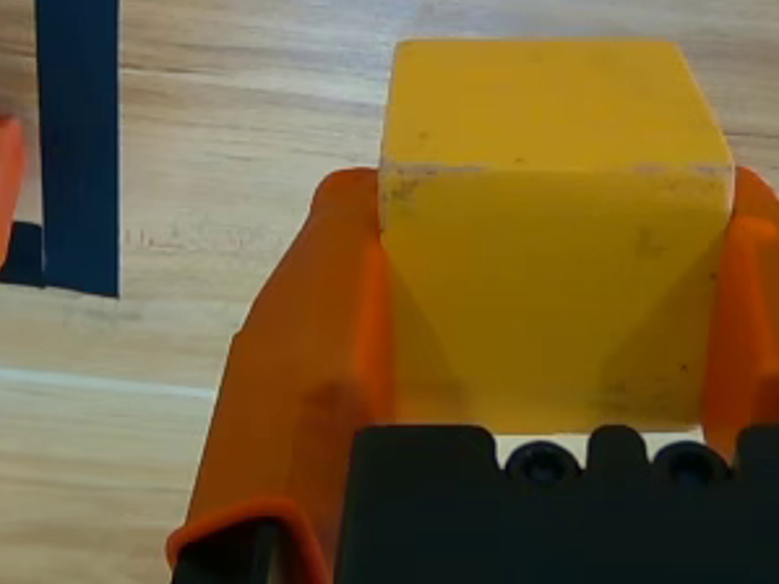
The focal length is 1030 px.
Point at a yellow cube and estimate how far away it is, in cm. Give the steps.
Pixel: (556, 175)
Edge pixels: (384, 235), (722, 235)
Span in the image = 722 − 384 = 338 px
Real span ≈ 4.1 cm
Depth = focal length × real span ÷ span in the image = 1030 × 4.1 ÷ 338 = 12.5 cm
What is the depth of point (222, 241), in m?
0.272
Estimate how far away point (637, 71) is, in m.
0.142
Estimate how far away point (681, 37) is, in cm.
25.2
